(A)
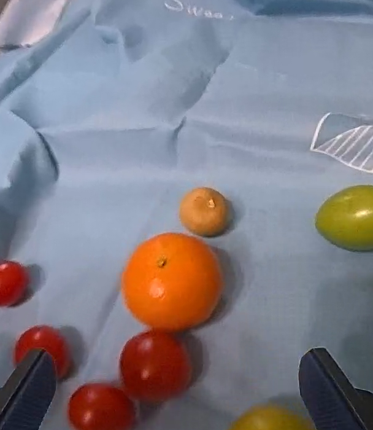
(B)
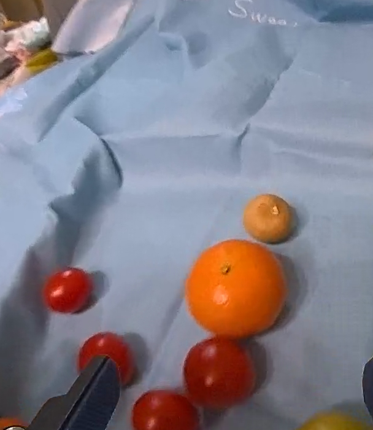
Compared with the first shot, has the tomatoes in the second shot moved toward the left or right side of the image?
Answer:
right
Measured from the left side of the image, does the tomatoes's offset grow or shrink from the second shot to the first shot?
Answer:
shrink
